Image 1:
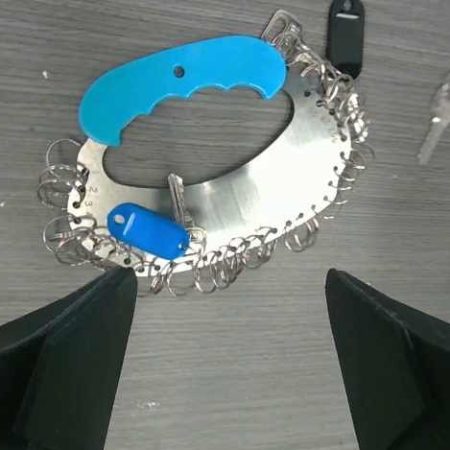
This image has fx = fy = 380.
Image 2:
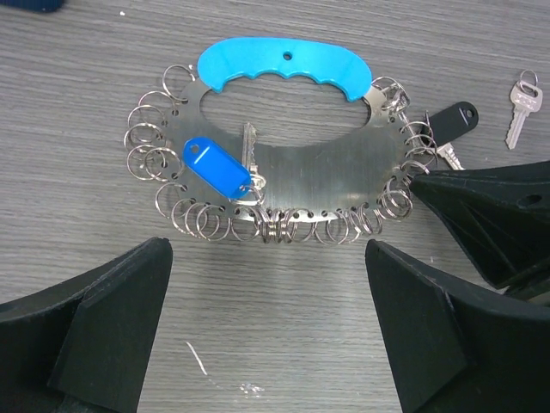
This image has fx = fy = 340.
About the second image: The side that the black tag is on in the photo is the right.
